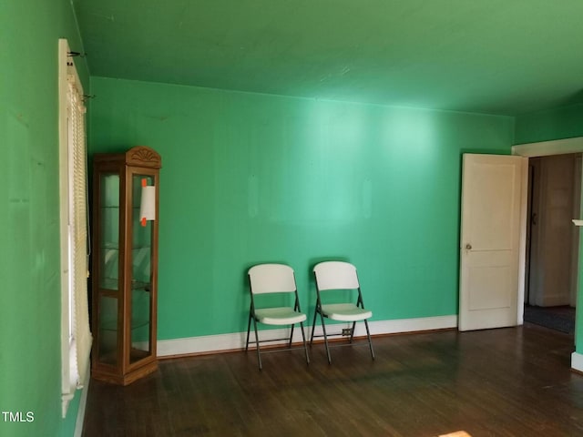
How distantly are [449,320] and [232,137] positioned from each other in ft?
10.4

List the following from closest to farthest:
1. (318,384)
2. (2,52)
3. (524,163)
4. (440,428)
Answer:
(2,52), (440,428), (318,384), (524,163)

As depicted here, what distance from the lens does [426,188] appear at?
4.80 m

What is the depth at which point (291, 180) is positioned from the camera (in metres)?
4.28

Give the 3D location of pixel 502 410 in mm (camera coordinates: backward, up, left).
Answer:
(-3049, -1334, -1467)

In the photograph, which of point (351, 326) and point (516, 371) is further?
point (351, 326)

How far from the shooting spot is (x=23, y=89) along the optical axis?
3.84 feet

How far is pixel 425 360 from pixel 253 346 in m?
1.60

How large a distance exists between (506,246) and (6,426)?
16.8 feet

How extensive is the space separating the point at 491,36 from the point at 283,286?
2.62m

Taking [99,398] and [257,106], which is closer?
[99,398]

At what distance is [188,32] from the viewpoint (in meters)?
2.65

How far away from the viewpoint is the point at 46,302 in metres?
1.54

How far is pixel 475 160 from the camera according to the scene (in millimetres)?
4852

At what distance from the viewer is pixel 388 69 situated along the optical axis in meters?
3.32

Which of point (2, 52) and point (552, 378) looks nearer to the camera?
point (2, 52)

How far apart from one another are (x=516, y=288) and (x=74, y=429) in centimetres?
474

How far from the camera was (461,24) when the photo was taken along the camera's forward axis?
245cm

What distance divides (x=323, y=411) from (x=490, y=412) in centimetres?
114

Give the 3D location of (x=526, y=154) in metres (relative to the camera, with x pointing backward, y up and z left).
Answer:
(-5.04, 0.74, -2.70)

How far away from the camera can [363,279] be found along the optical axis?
4.60 m

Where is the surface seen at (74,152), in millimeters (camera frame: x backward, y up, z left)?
(-2232, 336, 1107)

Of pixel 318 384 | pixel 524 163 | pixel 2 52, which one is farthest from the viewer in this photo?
pixel 524 163
